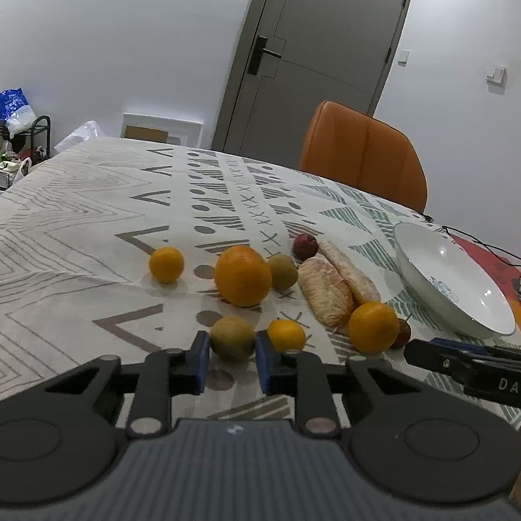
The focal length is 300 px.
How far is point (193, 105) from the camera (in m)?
1.47
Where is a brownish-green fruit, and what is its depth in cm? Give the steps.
Position in the image: (232, 338)
Edge pixels: (232, 316), (232, 361)
Size in pixels = 361 - 316 = 45 px
Physical size ≈ 2.4 cm
Distance from the camera = focal length * physical size / size in pixels = 300 * 2.4 / 45 = 16.0 cm
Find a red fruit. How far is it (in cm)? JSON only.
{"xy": [305, 246], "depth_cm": 27.6}
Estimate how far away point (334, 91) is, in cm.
145.6
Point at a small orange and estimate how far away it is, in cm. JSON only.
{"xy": [287, 335], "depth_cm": 17.8}
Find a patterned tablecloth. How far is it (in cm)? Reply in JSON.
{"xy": [37, 249], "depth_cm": 19.6}
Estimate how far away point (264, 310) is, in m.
0.22
